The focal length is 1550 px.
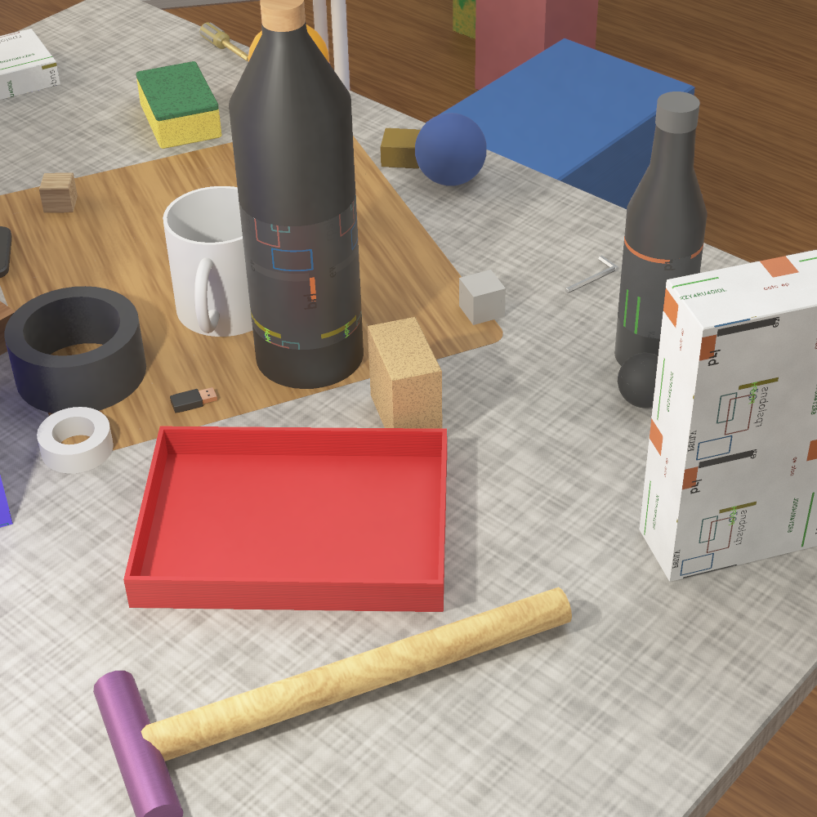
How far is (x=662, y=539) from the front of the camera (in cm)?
106.3

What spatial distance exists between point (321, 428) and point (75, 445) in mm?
184

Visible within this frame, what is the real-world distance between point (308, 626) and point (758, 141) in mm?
2484

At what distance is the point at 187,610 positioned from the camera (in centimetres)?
105.7

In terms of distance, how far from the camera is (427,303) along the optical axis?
1315 mm

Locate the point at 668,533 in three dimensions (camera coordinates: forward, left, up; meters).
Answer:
(1.050, -0.176, -0.084)

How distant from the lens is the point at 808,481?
3.421 ft

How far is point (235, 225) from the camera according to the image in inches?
51.58

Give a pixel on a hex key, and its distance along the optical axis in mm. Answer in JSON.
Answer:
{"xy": [596, 276], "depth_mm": 1333}

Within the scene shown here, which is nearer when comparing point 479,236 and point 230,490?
point 230,490

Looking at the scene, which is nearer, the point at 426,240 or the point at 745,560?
the point at 745,560

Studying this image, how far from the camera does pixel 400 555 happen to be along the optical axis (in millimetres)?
1088

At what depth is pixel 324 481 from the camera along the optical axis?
1147 millimetres

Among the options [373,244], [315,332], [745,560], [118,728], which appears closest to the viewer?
[118,728]

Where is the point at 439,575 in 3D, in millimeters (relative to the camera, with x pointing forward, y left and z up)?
(1039, -21, -112)

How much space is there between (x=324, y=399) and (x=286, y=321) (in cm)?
7.3

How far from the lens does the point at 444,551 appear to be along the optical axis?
3.469 feet

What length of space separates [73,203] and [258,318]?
12.60 inches
